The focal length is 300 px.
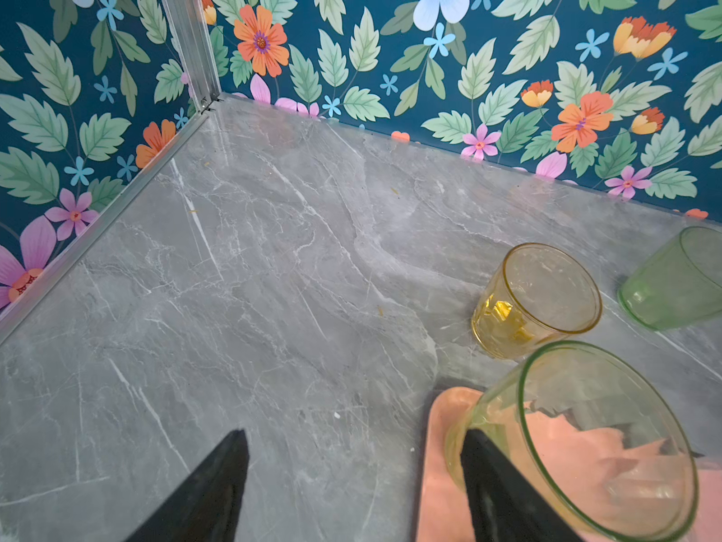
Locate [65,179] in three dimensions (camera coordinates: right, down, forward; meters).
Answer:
(-0.356, -0.104, 0.361)

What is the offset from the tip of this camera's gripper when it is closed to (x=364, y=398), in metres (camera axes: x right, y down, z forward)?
(0.004, 0.058, 0.184)

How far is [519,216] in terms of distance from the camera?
0.438 metres

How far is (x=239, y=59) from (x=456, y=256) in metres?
0.458

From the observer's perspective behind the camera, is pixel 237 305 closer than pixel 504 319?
No

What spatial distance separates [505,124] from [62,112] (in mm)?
585

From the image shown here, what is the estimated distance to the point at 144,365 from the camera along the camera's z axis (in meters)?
0.270

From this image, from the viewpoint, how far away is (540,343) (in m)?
0.260

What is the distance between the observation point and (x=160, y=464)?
23.3 cm

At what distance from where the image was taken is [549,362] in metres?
0.169

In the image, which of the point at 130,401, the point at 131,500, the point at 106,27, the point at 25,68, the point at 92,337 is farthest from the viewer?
the point at 106,27

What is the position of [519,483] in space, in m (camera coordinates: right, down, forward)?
(0.036, 0.046, 0.070)

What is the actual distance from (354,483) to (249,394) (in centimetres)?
11.2

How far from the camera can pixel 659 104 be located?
16.46 inches

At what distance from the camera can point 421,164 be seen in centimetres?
47.3

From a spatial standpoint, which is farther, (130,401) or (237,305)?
(237,305)

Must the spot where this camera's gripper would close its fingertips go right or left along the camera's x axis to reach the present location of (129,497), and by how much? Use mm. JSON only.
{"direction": "left", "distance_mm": 170}

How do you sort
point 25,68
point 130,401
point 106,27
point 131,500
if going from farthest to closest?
point 106,27
point 25,68
point 130,401
point 131,500

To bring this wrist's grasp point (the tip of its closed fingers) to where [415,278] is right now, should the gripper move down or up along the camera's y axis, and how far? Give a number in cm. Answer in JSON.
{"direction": "up", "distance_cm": 4.4}

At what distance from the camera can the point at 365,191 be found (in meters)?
0.425

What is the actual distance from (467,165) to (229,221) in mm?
363

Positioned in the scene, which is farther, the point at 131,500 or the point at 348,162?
the point at 348,162

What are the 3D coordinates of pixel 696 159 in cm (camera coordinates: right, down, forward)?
(49.6, -15.4, 45.7)

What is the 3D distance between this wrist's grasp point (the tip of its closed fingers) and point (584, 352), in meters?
0.145

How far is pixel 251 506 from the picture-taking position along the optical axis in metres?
0.226

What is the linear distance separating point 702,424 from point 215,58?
0.780 m

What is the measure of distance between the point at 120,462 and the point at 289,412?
129 mm
